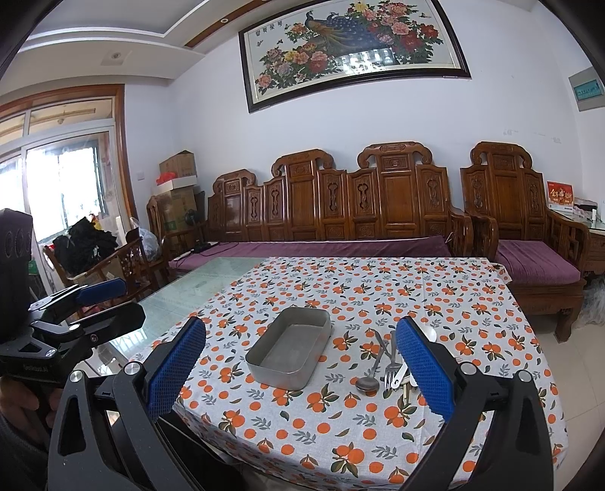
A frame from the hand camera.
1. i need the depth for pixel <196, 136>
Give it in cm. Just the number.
209.4
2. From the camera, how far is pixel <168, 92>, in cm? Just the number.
201.6
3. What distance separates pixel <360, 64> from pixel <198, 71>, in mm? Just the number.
1782
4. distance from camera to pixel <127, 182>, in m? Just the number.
1.835
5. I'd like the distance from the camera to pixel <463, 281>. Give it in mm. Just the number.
607
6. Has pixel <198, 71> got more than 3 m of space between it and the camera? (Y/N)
N
